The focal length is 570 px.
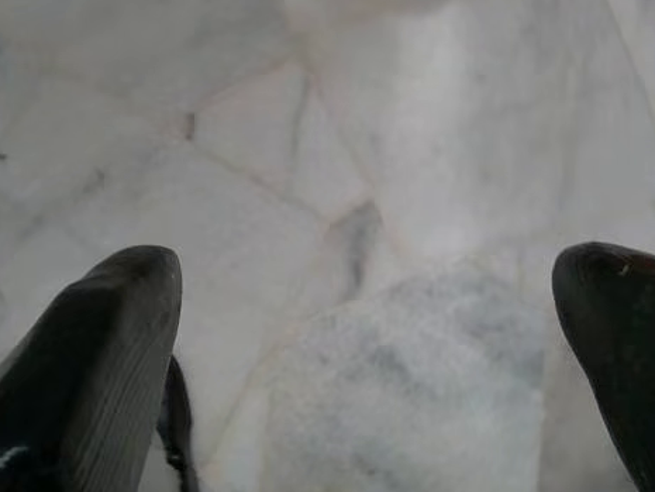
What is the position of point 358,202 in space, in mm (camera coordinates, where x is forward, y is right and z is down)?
(662, 34, -51)

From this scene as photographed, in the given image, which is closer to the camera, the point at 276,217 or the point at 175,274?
the point at 175,274

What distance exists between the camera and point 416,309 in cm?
66.2

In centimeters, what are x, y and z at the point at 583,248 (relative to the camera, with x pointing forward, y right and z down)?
(9.7, 4.2, 0.0)

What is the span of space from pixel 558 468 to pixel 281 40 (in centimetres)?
59.4

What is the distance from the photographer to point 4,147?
648mm

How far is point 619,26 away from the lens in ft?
2.376

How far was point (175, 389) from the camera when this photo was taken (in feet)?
2.009

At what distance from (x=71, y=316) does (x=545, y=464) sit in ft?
2.292

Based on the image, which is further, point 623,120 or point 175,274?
point 623,120

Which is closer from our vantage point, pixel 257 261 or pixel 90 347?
pixel 90 347

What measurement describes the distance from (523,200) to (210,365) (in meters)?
0.415

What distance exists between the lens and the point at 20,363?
0.061m

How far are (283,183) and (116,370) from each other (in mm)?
594

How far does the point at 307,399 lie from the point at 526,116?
426 millimetres

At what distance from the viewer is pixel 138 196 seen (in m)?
0.646

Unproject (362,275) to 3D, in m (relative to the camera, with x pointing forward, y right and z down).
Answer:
(0.662, 0.039, 0.034)

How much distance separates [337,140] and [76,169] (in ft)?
1.020

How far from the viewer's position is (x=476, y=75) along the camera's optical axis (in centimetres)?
68.8

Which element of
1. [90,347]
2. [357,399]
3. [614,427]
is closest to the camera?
[90,347]

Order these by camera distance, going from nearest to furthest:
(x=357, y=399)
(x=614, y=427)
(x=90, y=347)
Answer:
(x=90, y=347), (x=614, y=427), (x=357, y=399)

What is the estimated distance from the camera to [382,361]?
0.639 meters

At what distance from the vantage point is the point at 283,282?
0.648 meters
